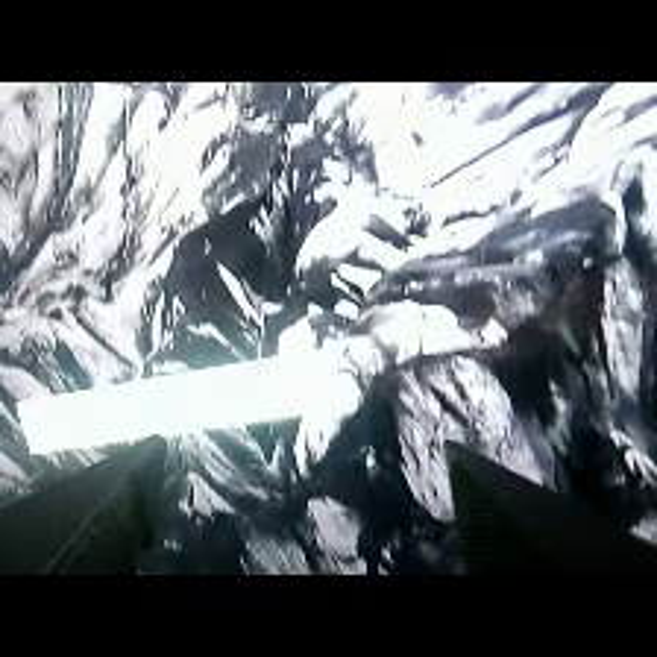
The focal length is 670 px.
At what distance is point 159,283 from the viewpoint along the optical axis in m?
0.35

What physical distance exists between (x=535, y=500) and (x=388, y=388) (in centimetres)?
19.8

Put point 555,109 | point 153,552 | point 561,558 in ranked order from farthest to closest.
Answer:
point 153,552
point 555,109
point 561,558

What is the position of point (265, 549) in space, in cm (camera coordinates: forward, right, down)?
(36.3, -1.1, 10.0)

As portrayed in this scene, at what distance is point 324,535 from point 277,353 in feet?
0.32

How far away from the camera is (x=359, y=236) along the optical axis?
31.4 centimetres

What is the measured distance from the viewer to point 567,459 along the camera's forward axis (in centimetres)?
30.9

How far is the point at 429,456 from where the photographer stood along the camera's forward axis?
327 mm

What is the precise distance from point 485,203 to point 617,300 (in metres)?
0.07

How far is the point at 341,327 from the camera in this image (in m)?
0.33

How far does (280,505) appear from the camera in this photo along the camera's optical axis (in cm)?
35.6

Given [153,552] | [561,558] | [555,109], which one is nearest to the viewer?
[561,558]

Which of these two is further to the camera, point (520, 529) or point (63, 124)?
point (63, 124)

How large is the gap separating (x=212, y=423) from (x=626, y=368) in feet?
0.66

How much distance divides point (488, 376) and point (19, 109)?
0.891 ft

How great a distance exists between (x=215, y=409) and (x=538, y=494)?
0.24 metres

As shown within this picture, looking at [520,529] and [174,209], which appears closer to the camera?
[520,529]

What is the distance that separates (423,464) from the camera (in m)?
0.33

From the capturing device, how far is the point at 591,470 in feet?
1.01

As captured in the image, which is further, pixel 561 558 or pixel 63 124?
pixel 63 124

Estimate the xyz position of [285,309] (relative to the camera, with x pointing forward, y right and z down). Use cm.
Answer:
(33.3, 0.0, -2.7)

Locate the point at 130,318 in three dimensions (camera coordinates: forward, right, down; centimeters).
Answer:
(35.9, -8.3, -2.5)

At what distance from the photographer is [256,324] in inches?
13.36
